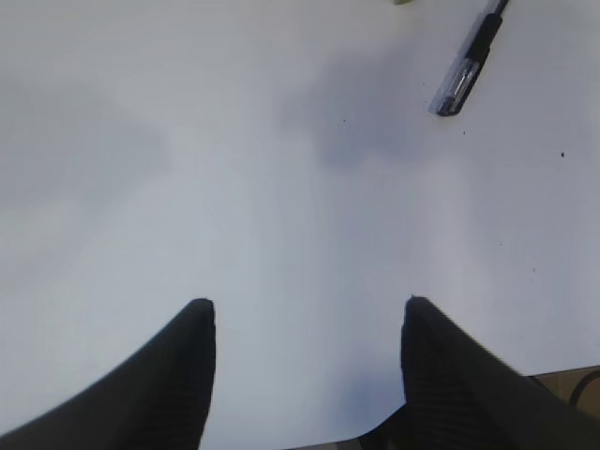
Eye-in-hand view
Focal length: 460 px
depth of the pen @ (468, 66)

28.4 cm

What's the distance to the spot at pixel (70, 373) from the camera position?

27.7 cm

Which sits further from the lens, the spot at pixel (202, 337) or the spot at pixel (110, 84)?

the spot at pixel (110, 84)

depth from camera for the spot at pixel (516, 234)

30.5 cm

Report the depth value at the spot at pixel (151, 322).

28.0 cm

